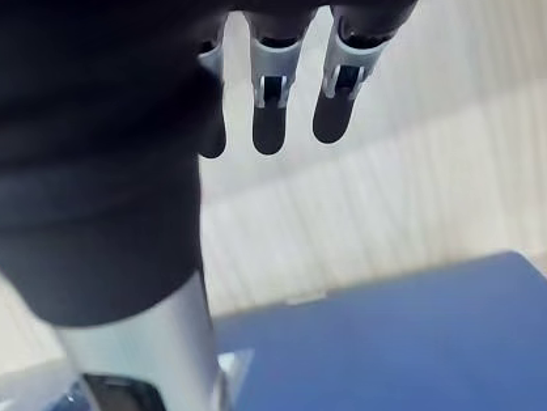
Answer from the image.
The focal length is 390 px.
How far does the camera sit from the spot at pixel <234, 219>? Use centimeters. The spot at pixel <234, 219> sits about 35.3 cm away.
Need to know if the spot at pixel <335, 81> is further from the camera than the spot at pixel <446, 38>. No.
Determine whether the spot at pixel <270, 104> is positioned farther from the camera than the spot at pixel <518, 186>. No.
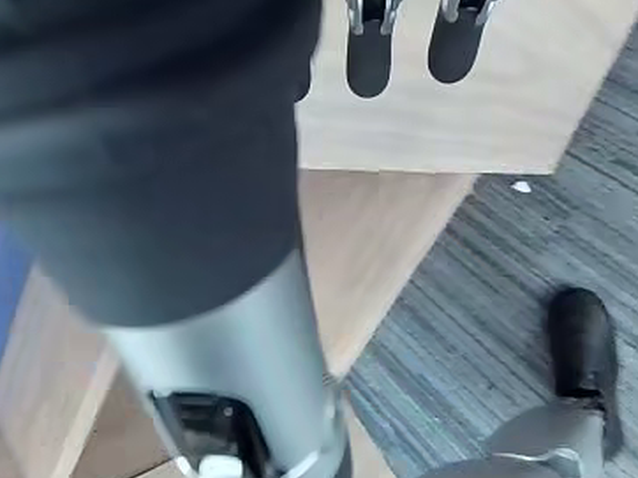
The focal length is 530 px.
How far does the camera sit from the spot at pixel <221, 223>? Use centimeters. The spot at pixel <221, 223> sits about 7.8 cm away.
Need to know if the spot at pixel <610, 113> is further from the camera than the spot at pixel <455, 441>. No.
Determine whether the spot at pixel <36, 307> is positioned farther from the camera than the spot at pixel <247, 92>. Yes.
